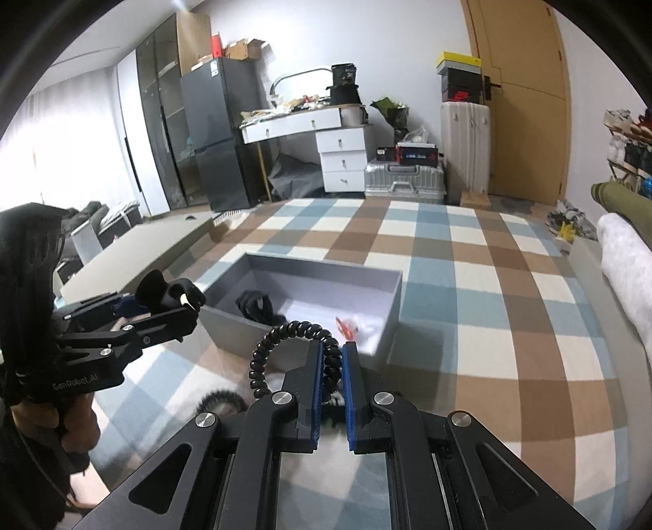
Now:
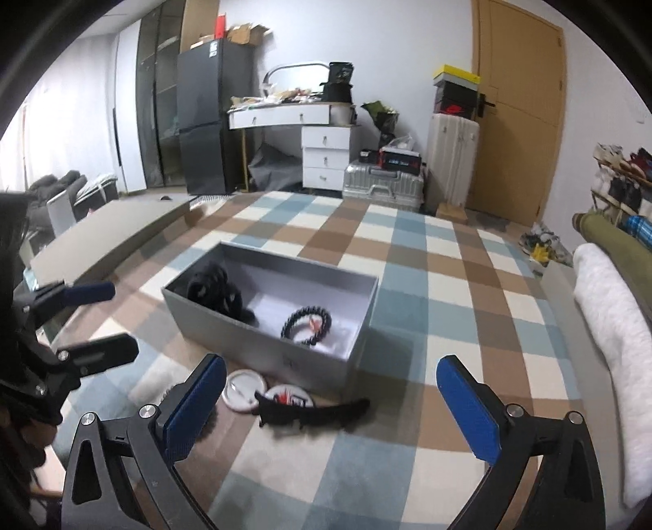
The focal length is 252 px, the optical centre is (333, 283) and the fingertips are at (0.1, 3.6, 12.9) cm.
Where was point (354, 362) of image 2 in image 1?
[385, 357]
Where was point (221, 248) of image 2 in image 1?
[248, 259]
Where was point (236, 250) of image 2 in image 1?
[262, 259]
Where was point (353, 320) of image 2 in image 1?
[381, 316]
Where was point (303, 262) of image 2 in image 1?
[329, 264]
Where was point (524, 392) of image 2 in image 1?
[559, 375]
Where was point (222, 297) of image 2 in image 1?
[253, 305]
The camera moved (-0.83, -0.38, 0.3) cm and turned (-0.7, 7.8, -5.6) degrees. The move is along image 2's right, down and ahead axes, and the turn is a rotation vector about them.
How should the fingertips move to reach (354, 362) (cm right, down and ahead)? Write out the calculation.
Same point in image 1: (385, 357)
Lens distortion: too large to triangulate
Depth by eye ≈ 20.2 cm
Right of the camera ≈ 1.8 cm
Down from the camera ≈ 6.6 cm
From the fingertips = (right, down, depth) - fingertips = (1.8, 6.6, 20.2) - (0.1, 3.6, 12.9) = (1.7, 3.0, 7.3) cm
Between the fingers? no
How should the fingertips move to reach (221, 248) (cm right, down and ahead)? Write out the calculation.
Same point in image 1: (248, 259)
Lens distortion: too large to triangulate
Depth by eye ≈ 26.6 cm
Right of the camera ≈ -12.8 cm
Down from the camera ≈ -3.9 cm
From the fingertips = (right, down, depth) - fingertips = (-12.8, -3.9, 26.6) - (0.1, 3.6, 12.9) = (-12.9, -7.5, 13.7) cm
Between the fingers? no
